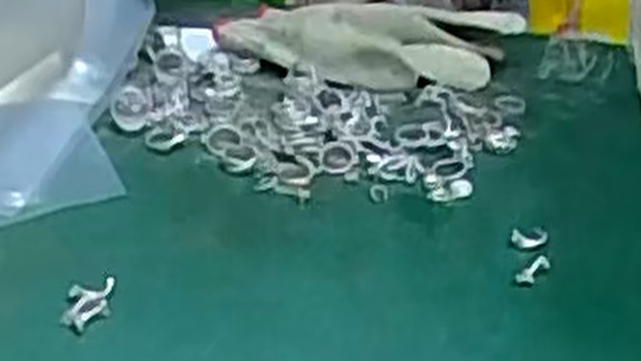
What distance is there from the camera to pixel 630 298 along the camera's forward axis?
1.768 feet

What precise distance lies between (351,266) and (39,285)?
0.487 ft

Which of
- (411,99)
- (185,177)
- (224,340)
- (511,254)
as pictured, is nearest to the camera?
(224,340)

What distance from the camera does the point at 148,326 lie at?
0.503 meters

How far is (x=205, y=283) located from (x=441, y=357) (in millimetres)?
122

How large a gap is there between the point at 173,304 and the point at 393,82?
26.9 cm

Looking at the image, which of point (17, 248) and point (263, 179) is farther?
point (263, 179)

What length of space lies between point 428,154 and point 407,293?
143 millimetres

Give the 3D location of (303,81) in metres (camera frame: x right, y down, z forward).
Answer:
(-0.011, -0.063, 0.718)

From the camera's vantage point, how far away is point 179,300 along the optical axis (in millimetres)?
525

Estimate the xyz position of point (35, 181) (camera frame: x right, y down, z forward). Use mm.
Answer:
(-150, 1, 601)

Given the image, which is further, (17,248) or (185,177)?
(185,177)

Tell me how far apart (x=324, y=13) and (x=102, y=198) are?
235 millimetres

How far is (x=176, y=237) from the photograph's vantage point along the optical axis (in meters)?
0.578

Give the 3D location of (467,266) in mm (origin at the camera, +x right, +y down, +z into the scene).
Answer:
(74, 44, 558)

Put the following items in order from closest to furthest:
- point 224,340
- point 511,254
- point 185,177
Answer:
point 224,340, point 511,254, point 185,177

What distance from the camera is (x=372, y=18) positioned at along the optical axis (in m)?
0.759

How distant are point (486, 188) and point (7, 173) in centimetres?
25.9

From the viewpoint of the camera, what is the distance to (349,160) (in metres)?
0.645

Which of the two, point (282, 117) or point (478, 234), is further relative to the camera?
point (282, 117)

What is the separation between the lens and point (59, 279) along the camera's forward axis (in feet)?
1.729

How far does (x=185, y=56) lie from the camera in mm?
751

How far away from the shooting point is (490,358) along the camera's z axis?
49.7 cm
